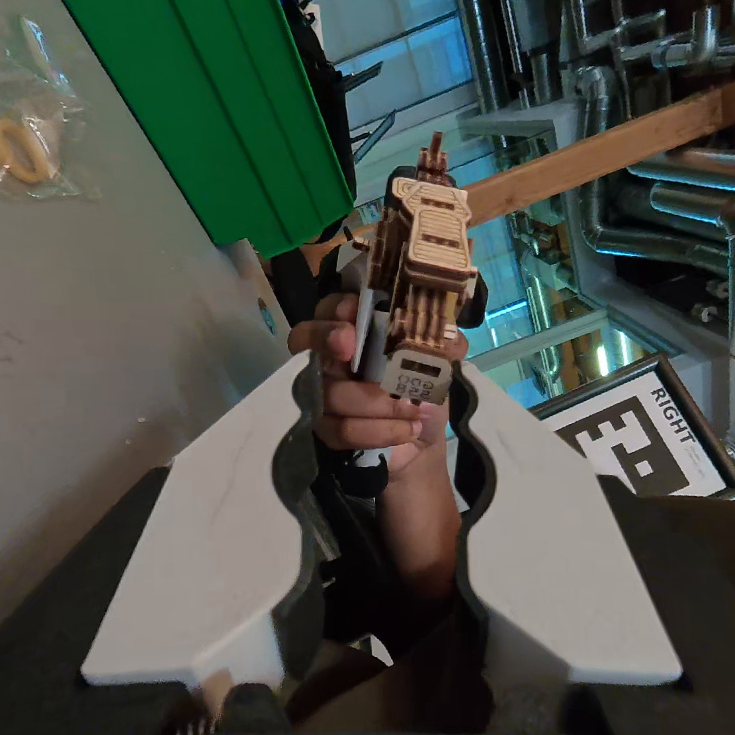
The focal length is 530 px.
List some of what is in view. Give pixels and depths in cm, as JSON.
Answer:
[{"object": "wooden model", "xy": [425, 275], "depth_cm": 13.0}]

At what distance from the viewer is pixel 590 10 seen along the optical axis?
3.956 meters

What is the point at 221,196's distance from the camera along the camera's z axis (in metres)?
0.368

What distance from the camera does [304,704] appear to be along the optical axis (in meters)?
0.240

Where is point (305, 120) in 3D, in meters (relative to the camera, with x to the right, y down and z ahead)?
(-0.035, -0.145, 0.339)

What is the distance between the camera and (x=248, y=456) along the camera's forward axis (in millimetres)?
97

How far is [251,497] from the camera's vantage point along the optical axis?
87mm

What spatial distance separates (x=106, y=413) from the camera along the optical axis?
0.180 meters

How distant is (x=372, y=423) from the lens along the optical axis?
273 millimetres

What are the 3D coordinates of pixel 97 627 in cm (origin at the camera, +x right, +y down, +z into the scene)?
(-3.4, 3.4, 6.7)

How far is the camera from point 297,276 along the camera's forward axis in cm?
161.5
